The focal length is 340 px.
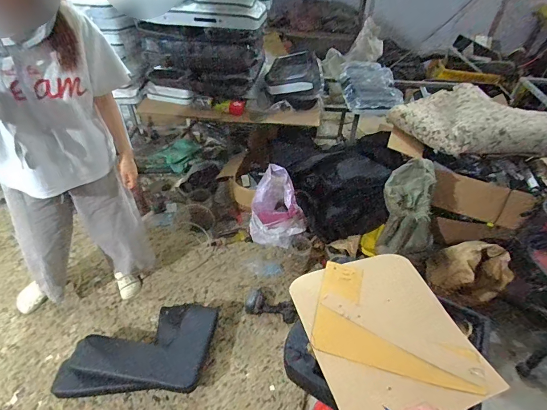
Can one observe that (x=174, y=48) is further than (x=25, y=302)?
Yes

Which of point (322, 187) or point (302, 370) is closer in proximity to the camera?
point (302, 370)

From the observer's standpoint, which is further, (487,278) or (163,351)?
(487,278)

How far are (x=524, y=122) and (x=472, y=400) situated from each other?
5.002 feet

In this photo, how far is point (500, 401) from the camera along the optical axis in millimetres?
1434

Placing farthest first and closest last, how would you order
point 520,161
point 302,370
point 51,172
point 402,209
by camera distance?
point 520,161
point 402,209
point 51,172
point 302,370

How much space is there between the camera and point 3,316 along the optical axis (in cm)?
166.7

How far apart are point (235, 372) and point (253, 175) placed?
1.162 m

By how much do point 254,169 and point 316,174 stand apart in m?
0.414

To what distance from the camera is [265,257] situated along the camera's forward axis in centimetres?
199.4

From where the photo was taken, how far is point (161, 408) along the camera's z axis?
1.396 metres

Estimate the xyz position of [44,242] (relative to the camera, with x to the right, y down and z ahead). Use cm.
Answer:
(-90.0, 14.9, 135.6)

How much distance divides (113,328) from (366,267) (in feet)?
4.050

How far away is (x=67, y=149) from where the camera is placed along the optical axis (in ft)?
3.740

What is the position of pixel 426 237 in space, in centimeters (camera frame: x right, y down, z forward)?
(82.1, 17.4, 182.7)

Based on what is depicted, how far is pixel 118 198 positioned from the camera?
55.44 inches

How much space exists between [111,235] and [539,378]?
1960 millimetres

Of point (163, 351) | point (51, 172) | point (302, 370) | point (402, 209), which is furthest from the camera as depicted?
point (402, 209)

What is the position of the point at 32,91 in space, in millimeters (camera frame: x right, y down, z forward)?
(-688, -325, 988)

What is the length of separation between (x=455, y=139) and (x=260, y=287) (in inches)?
50.36

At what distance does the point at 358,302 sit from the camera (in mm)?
1171

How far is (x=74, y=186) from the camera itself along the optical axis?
4.005ft

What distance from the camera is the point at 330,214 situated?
2026 mm
